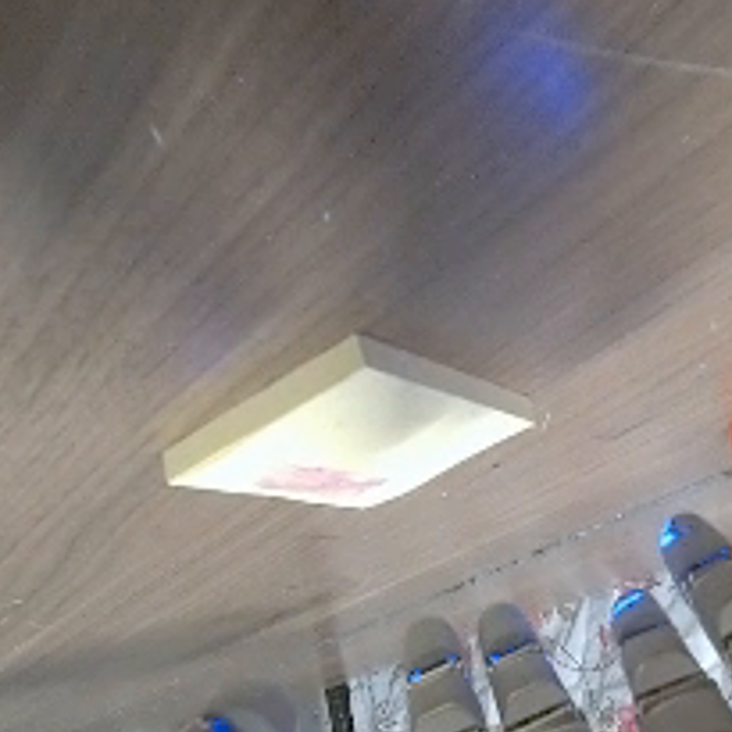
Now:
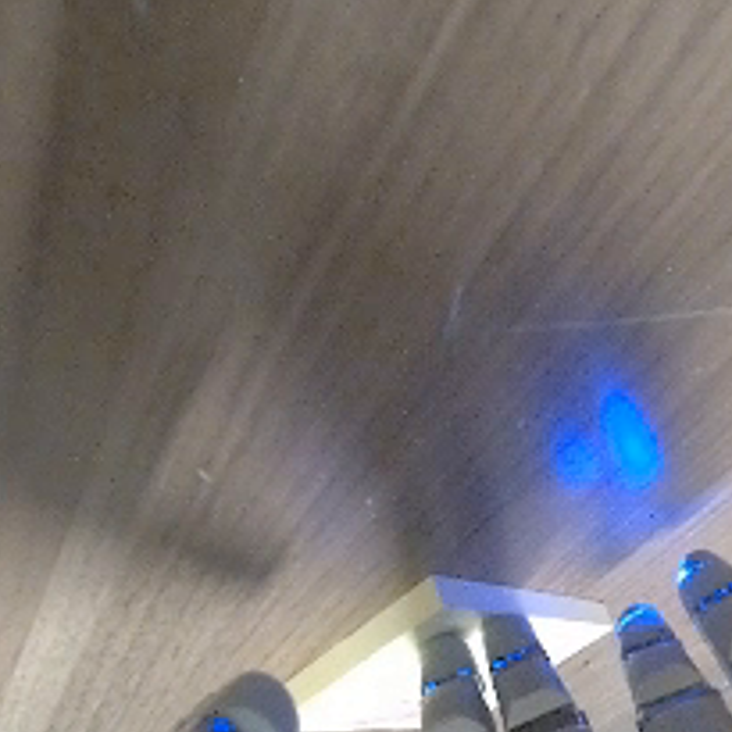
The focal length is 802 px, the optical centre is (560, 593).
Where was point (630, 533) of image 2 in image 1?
[573, 320]
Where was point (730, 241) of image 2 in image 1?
out of view
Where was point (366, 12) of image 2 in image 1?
out of view
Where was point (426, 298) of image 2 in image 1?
out of view
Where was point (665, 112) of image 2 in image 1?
out of view
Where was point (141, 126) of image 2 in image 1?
out of view
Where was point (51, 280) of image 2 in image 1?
out of view
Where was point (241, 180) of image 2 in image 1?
out of view
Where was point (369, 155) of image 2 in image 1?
out of view
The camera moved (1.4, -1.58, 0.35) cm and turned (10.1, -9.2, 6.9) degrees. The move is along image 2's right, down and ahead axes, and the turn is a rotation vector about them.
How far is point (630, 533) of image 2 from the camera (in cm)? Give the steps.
Match in image 1: (573, 320)
Lens distortion: small, but non-square pixels can throw off triangulation
Estimated depth ≈ 21.4 cm
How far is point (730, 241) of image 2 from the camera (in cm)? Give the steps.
Match in image 1: out of view, so can't triangulate
Estimated depth ≈ 12.4 cm
